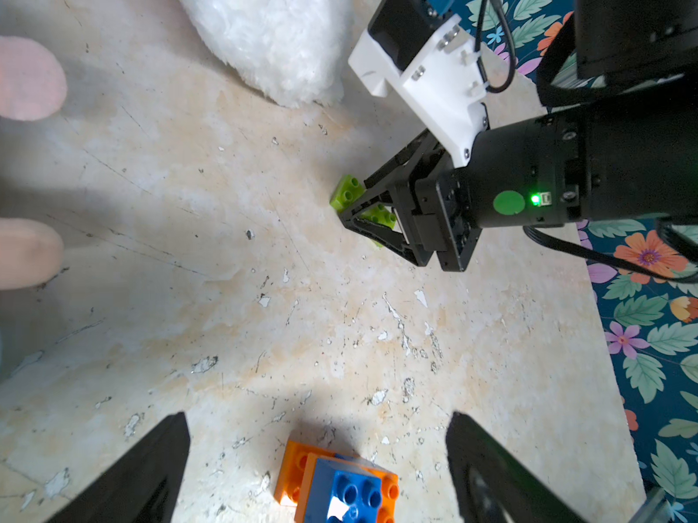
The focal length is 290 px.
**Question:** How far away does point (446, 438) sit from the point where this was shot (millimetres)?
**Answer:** 100 millimetres

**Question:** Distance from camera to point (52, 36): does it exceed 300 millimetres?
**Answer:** no

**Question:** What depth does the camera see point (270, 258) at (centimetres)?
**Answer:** 21.0 centimetres

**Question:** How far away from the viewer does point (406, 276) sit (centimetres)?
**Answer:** 29.1 centimetres

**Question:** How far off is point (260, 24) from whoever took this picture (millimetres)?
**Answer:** 156 millimetres

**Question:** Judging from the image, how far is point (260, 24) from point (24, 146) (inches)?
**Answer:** 5.5 inches

